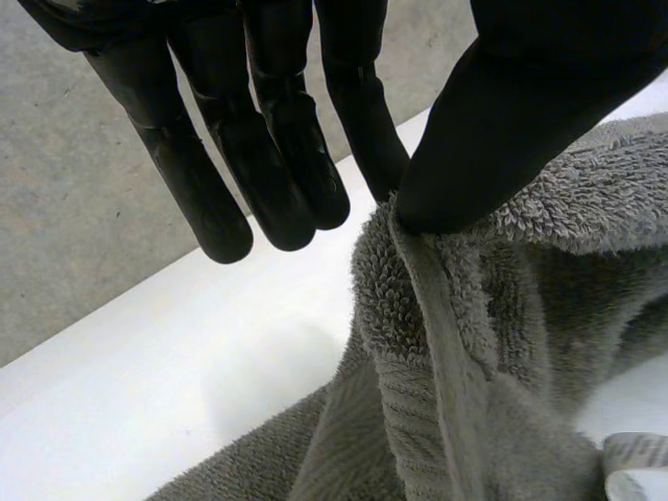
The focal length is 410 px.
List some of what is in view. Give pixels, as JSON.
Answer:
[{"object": "label", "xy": [636, 466]}, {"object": "towel", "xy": [470, 343]}]

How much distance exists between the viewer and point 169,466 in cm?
25.6

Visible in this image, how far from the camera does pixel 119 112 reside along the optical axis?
1.790 ft

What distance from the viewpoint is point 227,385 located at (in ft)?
0.993

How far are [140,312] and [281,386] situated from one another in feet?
0.986

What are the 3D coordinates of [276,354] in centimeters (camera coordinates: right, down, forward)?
(-4.5, 7.6, 31.2)

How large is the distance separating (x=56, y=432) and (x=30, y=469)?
32 mm

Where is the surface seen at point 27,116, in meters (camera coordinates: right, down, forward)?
(-0.378, -0.169, 0.499)

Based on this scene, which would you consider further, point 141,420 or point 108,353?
point 108,353

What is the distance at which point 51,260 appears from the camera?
545mm

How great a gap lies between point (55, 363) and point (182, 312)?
175 millimetres

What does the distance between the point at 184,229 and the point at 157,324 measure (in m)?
0.210

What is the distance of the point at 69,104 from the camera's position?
0.517 meters

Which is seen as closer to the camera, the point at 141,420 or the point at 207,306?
the point at 141,420

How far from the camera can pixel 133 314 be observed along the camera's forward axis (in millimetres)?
505

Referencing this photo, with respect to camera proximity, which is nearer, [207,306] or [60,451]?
[60,451]

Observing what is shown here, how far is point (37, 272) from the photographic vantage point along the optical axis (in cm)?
54.0

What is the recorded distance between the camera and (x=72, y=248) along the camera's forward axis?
554 mm
